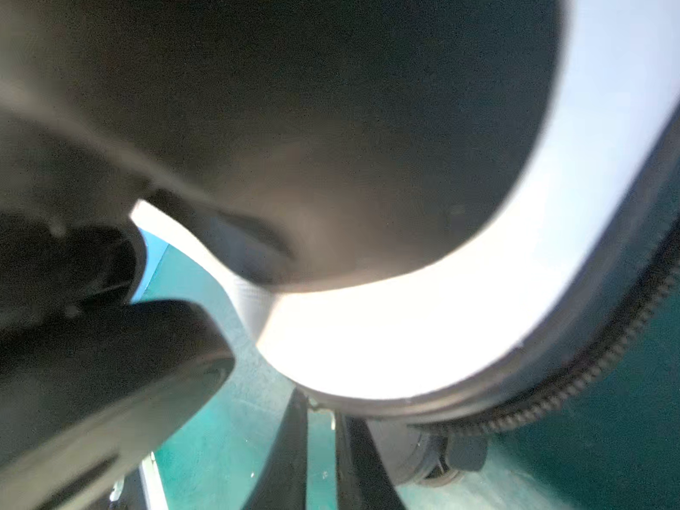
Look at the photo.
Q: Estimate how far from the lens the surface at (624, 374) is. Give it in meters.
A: 0.140 metres.
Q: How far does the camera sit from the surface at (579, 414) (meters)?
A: 0.144 metres.
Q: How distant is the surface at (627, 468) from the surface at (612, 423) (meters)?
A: 0.014 metres.
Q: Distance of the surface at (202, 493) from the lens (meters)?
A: 0.261 metres.
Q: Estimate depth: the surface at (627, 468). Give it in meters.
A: 0.131 metres.
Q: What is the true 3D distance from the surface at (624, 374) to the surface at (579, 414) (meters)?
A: 0.024 metres.
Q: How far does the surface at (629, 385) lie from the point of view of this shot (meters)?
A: 0.138 metres.
